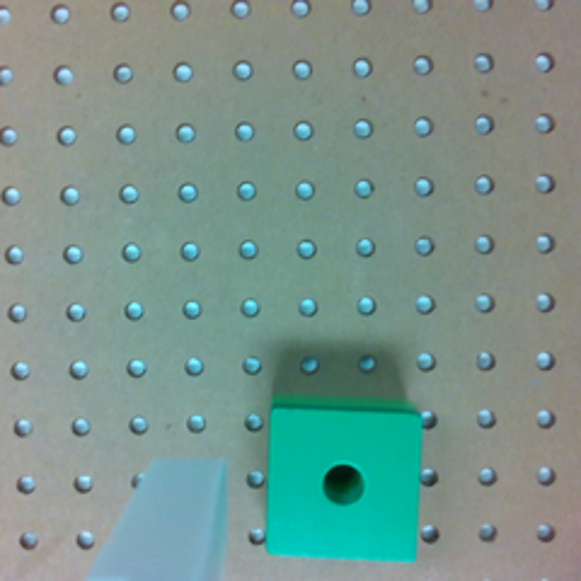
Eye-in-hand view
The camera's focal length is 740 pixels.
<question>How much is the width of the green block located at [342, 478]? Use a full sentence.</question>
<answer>To fit around the green block located at [342, 478], the fingers should spread 5.8 cm.</answer>
